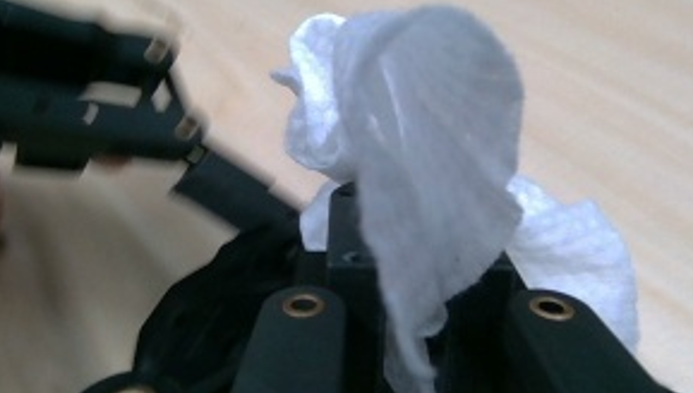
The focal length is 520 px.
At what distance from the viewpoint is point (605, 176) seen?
195 mm

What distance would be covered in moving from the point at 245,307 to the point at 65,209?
0.12 m

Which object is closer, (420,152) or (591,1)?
(420,152)

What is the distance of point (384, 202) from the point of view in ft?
0.27

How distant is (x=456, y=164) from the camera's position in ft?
0.28

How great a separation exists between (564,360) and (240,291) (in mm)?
74

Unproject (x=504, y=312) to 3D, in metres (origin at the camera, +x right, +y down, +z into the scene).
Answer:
(0.022, 0.016, 0.073)

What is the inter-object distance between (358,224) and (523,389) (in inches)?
1.34

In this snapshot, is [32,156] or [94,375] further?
[94,375]

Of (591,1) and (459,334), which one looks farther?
(591,1)

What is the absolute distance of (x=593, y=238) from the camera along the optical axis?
99 millimetres

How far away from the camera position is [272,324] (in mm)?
68

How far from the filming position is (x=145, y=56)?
0.13 metres

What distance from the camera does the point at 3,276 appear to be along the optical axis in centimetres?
17.6

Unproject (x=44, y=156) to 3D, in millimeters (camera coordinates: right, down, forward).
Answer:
(-73, -10, 125)

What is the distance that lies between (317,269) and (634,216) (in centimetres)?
14.2

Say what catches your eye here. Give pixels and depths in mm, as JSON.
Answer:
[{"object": "crumpled white wipe", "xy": [425, 113], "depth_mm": 84}]

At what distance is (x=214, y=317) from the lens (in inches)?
4.34
